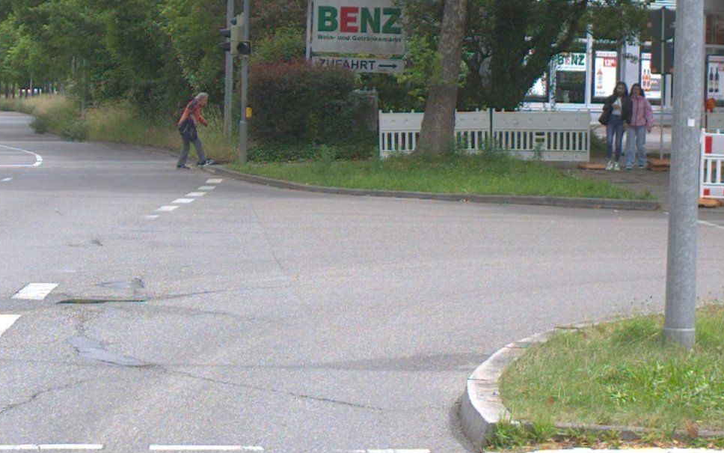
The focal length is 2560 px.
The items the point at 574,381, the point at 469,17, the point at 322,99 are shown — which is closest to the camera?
the point at 574,381

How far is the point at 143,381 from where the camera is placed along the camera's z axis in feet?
45.0

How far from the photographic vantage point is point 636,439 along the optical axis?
11.1 metres

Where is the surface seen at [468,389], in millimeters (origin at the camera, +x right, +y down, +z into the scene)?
(561, 854, 13613)

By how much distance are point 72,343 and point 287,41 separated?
40521 millimetres

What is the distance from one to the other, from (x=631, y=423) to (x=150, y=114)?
65.3m

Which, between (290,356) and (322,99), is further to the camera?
(322,99)

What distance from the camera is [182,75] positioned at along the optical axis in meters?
74.9

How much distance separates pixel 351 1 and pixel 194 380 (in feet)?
137

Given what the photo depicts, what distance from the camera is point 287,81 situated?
5329cm

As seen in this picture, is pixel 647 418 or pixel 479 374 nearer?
pixel 647 418

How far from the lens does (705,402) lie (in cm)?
1199

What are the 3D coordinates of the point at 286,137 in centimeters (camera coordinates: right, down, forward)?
(-158, -184, 5349)

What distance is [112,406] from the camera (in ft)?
41.4

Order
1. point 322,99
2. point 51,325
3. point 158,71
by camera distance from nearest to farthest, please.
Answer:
point 51,325, point 322,99, point 158,71

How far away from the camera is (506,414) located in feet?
38.1

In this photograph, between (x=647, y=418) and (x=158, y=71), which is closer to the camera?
(x=647, y=418)

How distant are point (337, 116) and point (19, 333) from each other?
3803 centimetres

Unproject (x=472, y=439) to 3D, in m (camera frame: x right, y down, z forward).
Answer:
(0.50, 0.97, 11.83)

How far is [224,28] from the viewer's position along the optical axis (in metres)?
58.8

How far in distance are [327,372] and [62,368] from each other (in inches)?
57.7

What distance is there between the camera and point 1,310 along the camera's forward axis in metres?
17.6

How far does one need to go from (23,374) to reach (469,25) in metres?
33.3
